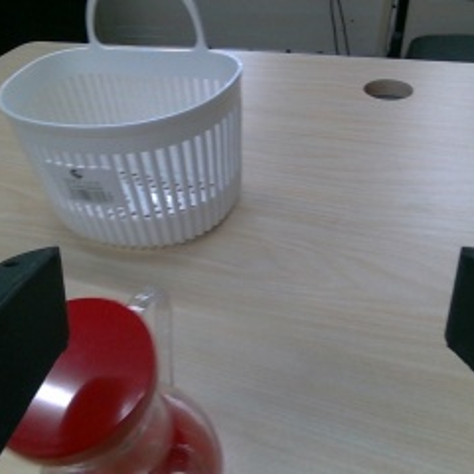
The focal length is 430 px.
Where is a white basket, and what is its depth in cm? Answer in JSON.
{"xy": [91, 101], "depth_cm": 34.6}
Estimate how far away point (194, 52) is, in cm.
29.6
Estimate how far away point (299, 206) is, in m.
0.323
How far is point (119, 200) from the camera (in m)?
0.265
